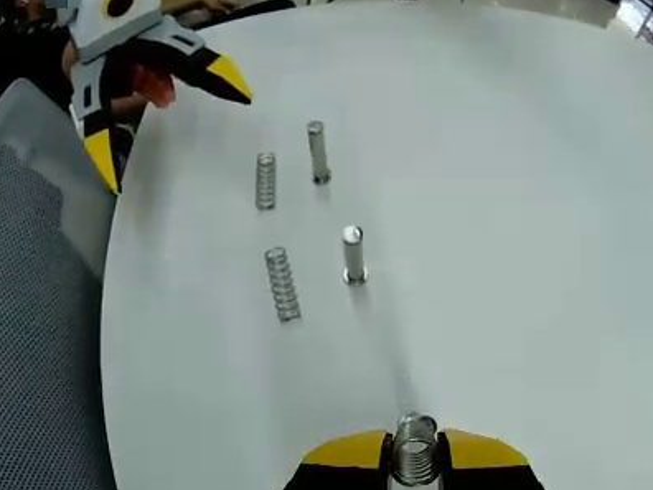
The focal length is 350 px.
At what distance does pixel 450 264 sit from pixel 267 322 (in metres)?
0.137

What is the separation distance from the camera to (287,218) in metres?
0.275

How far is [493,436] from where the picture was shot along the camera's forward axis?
0.180 meters

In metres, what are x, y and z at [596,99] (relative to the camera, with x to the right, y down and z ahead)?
(0.348, -0.214, 0.341)

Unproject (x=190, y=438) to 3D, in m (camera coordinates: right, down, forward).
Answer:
(-0.100, 0.125, 0.200)

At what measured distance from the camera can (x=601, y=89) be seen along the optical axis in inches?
13.92

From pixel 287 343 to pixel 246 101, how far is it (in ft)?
0.585

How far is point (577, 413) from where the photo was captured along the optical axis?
175 millimetres

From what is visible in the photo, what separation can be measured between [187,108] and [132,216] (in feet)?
0.491

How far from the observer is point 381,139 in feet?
1.014

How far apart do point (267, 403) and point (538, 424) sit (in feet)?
0.595

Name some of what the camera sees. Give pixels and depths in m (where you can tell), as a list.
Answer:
- grey mesh chair [20,370]
- spring [416,452]: 0.100 m

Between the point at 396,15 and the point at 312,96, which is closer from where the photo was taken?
the point at 312,96

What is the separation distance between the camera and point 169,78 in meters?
0.278

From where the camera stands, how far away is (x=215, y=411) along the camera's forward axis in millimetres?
208

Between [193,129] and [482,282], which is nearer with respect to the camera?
[482,282]

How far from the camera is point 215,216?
28.4 cm
